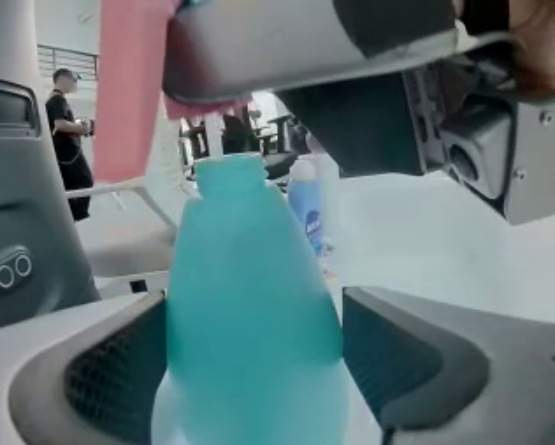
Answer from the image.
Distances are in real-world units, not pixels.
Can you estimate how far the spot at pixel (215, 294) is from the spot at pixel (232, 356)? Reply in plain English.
~1.9 cm
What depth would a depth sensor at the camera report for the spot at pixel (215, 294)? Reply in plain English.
Looks like 7.6 cm.
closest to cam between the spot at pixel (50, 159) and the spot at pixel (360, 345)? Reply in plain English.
Looks like the spot at pixel (360, 345).
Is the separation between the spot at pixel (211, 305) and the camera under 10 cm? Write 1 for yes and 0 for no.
1
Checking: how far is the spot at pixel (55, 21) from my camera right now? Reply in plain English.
325.8 cm from the camera.
